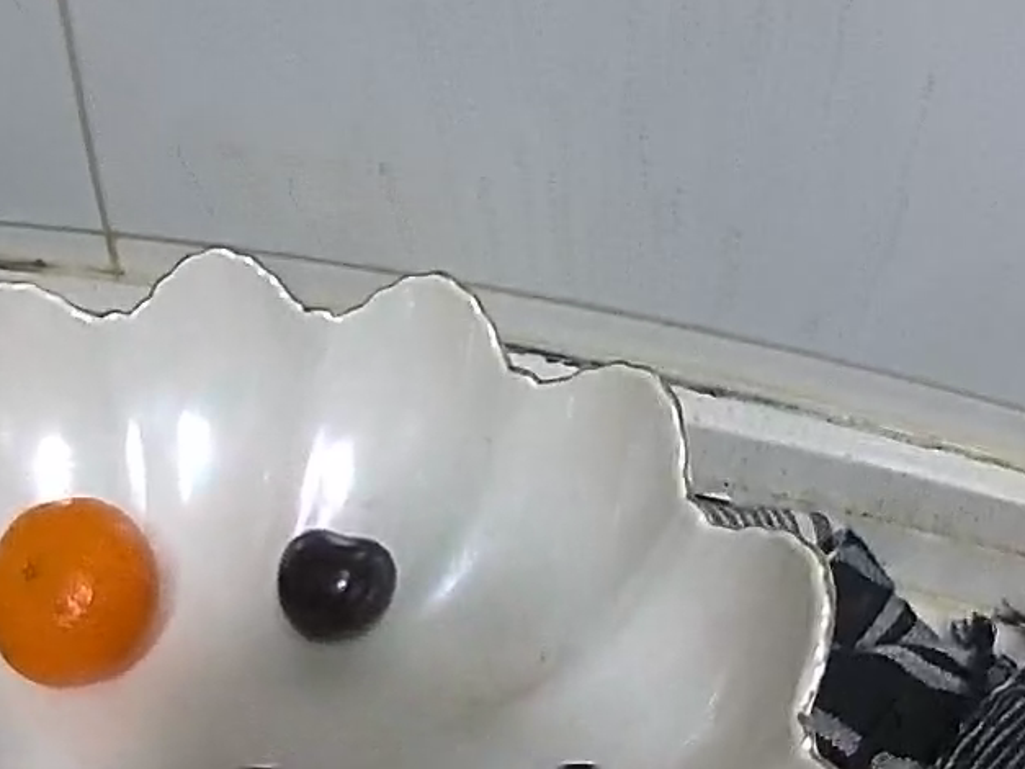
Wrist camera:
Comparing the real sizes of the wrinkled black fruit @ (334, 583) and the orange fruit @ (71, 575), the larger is the orange fruit.
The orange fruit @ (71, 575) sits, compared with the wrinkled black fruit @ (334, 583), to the left in the photo.
